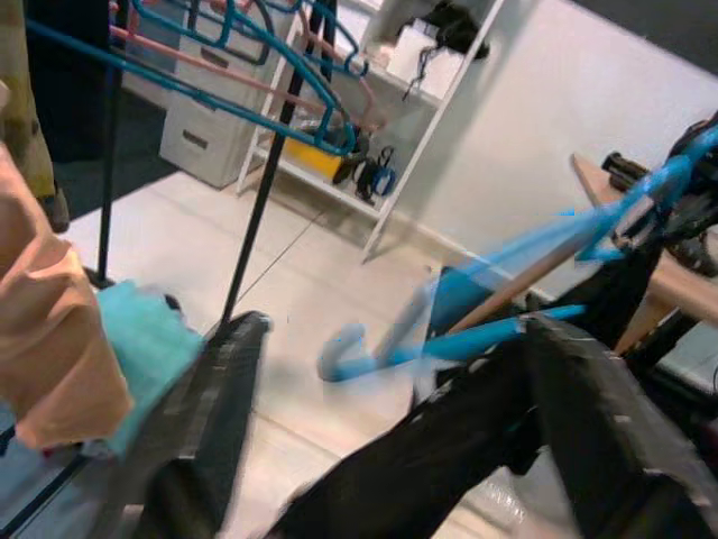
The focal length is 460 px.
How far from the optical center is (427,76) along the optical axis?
4.243 feet

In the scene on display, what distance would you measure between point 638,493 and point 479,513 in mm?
1099

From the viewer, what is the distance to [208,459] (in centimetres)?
7.0

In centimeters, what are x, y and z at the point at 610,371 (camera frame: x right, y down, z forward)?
(4.5, 1.9, 8.1)

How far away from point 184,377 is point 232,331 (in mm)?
16

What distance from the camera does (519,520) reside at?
1017mm

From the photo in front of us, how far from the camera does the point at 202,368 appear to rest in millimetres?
82

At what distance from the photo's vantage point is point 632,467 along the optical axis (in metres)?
0.067

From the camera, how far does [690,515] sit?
0.062m

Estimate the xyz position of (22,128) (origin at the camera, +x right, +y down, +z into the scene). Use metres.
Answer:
(-0.248, -0.100, 0.331)

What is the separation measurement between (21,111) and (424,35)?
1148 mm

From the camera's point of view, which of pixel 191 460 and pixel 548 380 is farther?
pixel 548 380

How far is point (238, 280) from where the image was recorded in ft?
2.668

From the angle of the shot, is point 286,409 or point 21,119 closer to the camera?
point 21,119

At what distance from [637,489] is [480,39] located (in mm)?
1338

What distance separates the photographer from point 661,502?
64 millimetres

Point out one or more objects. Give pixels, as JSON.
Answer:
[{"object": "hanger", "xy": [482, 337]}]

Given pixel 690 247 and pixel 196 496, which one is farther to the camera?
pixel 690 247
